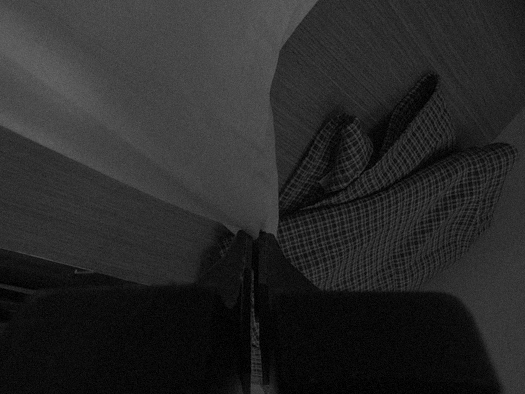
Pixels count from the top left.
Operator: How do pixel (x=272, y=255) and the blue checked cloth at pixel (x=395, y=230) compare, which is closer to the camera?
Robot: Pixel (x=272, y=255)
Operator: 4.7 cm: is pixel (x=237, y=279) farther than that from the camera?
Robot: Yes
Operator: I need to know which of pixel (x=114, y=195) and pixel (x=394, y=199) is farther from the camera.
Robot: Pixel (x=394, y=199)
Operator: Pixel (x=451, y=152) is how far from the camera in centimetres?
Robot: 30.5 cm
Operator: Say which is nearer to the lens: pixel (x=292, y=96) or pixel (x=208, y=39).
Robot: Pixel (x=208, y=39)
